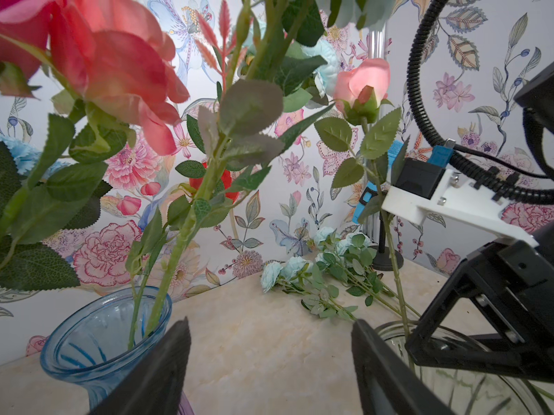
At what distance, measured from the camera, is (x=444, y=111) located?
595 mm

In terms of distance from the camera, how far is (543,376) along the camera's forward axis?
0.419 ft

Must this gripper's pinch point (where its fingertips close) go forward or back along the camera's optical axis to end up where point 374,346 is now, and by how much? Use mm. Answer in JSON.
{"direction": "back", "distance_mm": 17}

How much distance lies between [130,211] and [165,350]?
49.5 cm

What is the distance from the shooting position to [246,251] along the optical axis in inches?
25.30

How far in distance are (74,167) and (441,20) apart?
780mm

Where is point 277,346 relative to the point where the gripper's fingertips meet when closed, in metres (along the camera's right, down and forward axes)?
(0.003, 0.193, 0.340)

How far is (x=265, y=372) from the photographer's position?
0.392m

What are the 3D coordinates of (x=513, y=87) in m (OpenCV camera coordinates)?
(0.483, -0.230, 0.483)

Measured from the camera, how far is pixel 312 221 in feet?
2.410

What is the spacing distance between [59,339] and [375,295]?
53.4 cm

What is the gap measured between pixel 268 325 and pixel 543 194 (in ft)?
1.465

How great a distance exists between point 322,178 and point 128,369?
628 mm

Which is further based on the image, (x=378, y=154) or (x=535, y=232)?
(x=378, y=154)

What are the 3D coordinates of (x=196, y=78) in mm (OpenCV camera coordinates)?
(-175, -261, 494)

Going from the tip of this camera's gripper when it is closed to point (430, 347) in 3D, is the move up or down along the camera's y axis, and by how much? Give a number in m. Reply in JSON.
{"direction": "down", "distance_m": 0.046}

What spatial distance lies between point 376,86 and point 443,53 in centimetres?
51.2

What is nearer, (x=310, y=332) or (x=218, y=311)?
(x=310, y=332)

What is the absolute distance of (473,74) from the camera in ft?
1.751

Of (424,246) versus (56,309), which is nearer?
(56,309)

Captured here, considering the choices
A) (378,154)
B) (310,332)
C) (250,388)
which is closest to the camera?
(378,154)

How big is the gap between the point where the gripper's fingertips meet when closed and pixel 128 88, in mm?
123

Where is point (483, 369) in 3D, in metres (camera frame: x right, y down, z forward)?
(0.127, 0.093, 0.148)

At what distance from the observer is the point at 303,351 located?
1.396 ft

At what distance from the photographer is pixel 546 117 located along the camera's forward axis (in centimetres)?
13.6

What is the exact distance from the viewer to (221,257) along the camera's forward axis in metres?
0.610

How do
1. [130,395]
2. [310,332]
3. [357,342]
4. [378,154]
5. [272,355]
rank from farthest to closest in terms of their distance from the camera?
1. [310,332]
2. [272,355]
3. [378,154]
4. [357,342]
5. [130,395]
